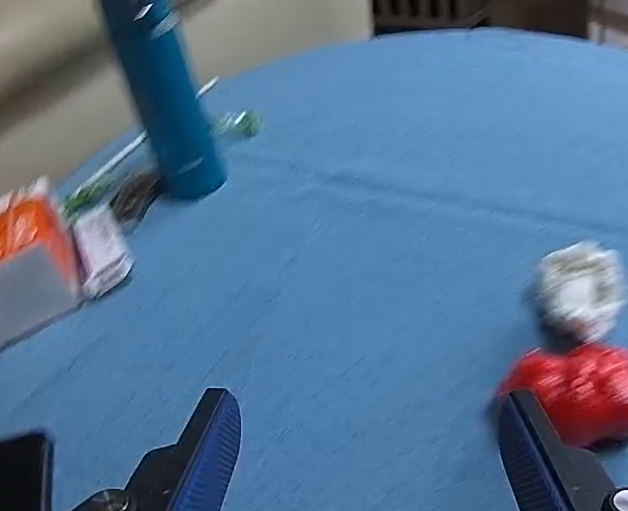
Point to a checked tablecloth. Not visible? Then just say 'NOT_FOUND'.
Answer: NOT_FOUND
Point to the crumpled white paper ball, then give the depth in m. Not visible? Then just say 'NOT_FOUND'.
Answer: 580,288, 0.28 meters
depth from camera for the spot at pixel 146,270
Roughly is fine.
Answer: I'd estimate 0.44 meters.
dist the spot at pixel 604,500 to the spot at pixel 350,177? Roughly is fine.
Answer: Straight line: 0.42 meters.
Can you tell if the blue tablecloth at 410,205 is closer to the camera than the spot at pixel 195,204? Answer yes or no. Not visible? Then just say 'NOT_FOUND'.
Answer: yes
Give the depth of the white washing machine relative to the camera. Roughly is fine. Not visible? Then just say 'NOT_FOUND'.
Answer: NOT_FOUND
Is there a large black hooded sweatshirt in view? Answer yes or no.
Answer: no
